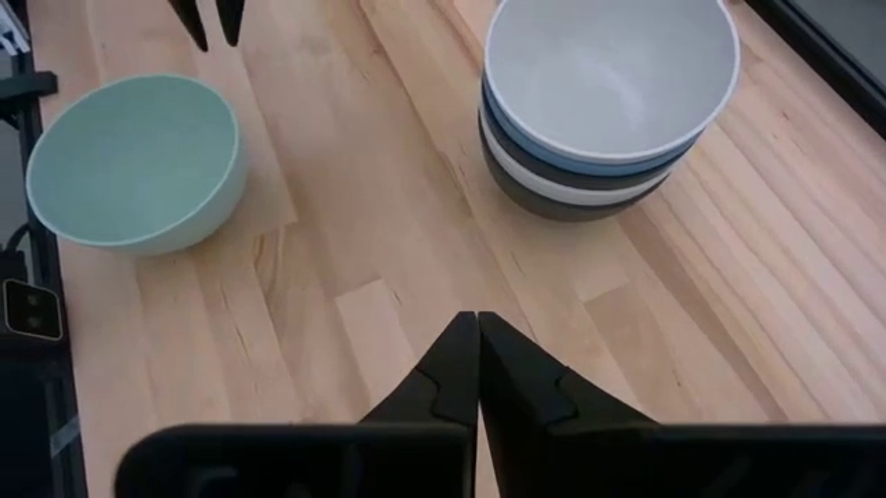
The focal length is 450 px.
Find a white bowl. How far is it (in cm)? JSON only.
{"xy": [613, 69], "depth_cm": 32.6}
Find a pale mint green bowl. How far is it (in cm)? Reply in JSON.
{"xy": [136, 180], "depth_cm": 37.6}
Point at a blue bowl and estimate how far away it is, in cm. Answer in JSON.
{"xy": [579, 166], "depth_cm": 26.7}
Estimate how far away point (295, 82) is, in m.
0.445
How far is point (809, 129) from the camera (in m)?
0.424
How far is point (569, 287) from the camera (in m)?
0.362
